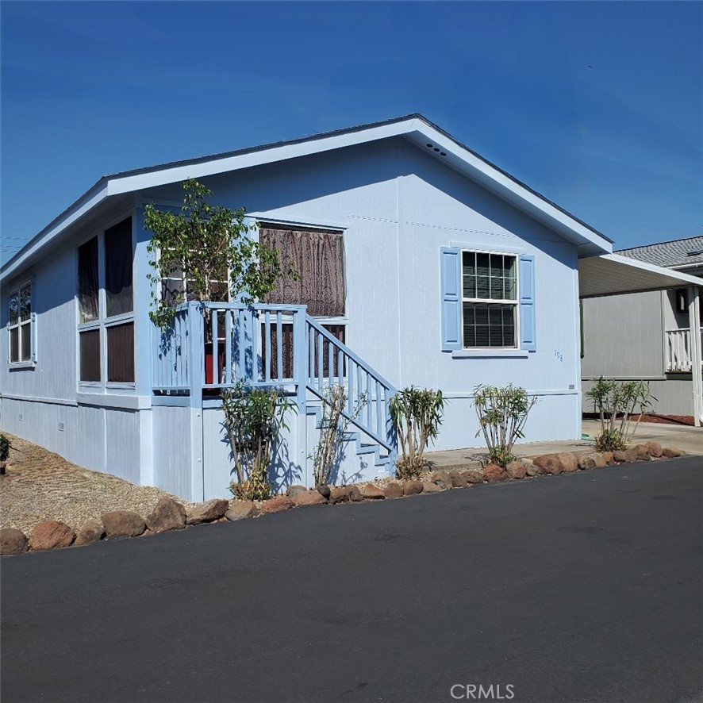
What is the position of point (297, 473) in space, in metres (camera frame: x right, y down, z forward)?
(-0.59, 1.34, 9.05)

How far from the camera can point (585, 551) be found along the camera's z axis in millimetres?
6379

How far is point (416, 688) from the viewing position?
12.5 ft

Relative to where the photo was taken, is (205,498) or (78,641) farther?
(205,498)

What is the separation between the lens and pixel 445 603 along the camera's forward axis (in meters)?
5.08

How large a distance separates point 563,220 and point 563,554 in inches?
316

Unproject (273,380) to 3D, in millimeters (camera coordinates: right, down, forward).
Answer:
(-869, 322, 9148)

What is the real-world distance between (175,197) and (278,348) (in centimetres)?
243

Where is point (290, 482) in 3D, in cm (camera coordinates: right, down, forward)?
(-66, 144, 900)

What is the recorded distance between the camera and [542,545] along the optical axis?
6.57m

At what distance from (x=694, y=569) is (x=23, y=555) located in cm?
508

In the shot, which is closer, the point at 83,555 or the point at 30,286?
the point at 83,555

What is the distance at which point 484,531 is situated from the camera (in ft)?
23.3

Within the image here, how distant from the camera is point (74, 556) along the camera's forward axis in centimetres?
639

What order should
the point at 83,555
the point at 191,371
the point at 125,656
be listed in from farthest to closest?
the point at 191,371 > the point at 83,555 > the point at 125,656

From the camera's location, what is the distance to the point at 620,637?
452 centimetres

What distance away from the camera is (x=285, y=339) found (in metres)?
10.6

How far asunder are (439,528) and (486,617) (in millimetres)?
2441

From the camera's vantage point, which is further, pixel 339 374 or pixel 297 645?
pixel 339 374

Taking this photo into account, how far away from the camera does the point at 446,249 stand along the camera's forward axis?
40.6 feet

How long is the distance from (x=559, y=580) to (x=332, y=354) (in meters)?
4.51

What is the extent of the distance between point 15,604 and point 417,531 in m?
3.32

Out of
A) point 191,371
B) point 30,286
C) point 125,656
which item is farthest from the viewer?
point 30,286
